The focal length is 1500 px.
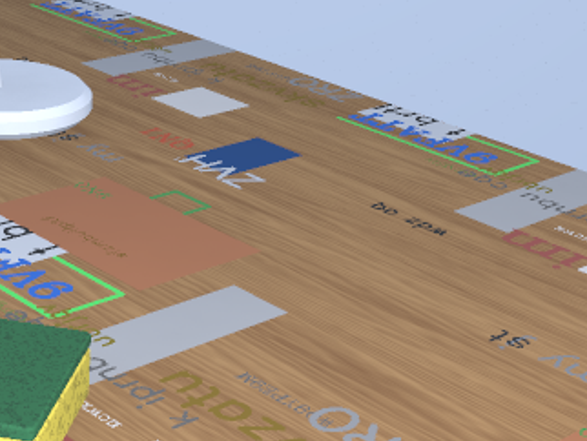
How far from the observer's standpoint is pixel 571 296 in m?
0.780

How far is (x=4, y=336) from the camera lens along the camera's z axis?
0.614 m

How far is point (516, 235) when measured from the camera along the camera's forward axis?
2.786 ft

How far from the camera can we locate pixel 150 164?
2.964 feet

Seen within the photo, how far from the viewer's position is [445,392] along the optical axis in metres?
0.671

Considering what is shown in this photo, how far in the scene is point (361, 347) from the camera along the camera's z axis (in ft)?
2.310
